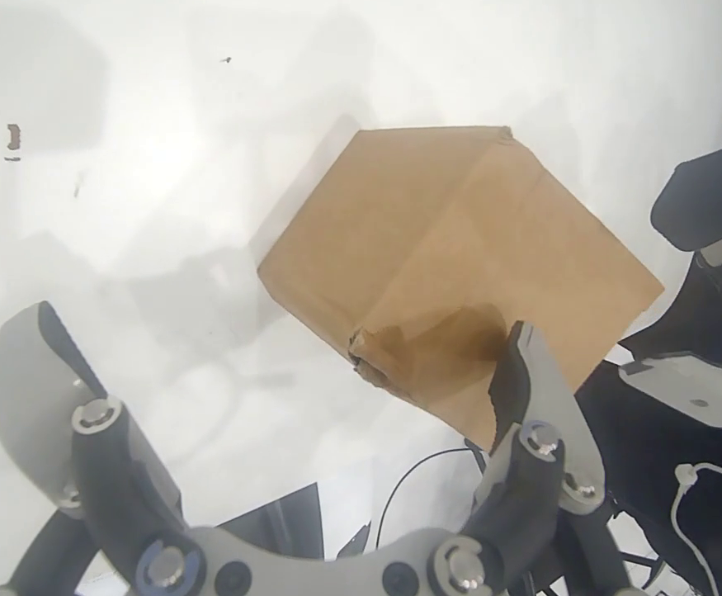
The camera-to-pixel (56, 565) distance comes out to 6.6 centimeters.
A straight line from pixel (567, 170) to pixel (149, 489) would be 28.3 centimeters long.
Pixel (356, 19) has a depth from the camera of 16.0 centimeters.
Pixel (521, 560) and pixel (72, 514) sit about 8.3 centimeters from each other.
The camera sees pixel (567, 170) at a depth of 26.2 centimeters.
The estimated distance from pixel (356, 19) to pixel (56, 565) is 19.8 centimeters.
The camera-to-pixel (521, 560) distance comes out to 6.5 centimeters.
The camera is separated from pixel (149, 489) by 6.7 centimeters.
